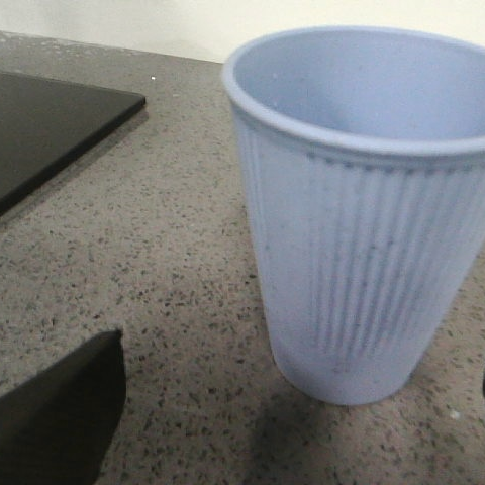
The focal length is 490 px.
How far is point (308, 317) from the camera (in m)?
0.134
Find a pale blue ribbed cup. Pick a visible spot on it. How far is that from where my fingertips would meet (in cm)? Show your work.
Where the fingertips would meet: at (316, 366), depth ≈ 11.7 cm
Pale blue ribbed cup: at (374, 126), depth ≈ 15.1 cm
Ahead = object depth - fingertip depth = 15.1 - 11.7 = 3.4 cm
Right of the fingertips ≈ 1.8 cm
Down from the fingertips ≈ -6.4 cm
Total distance = √(ahead² + right² + down²) = √(3.4² + 1.8² + (-6.4)²) = 7.5 cm
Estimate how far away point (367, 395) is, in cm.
16.3
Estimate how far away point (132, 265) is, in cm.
21.9
